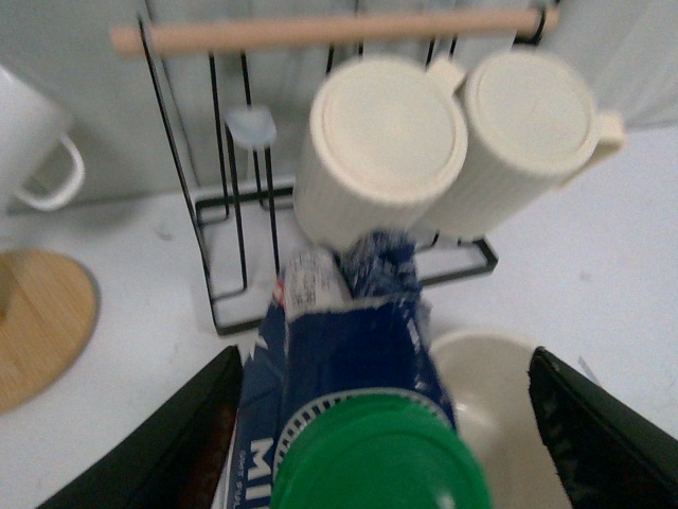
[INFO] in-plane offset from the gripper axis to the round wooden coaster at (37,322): 20.5 cm left, then 10.2 cm down
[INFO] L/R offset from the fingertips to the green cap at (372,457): 0.5 cm left
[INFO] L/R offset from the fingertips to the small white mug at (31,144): 16.1 cm left
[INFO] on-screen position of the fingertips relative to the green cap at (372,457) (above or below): above
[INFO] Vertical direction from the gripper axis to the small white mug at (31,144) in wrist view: up
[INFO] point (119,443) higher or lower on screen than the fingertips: lower
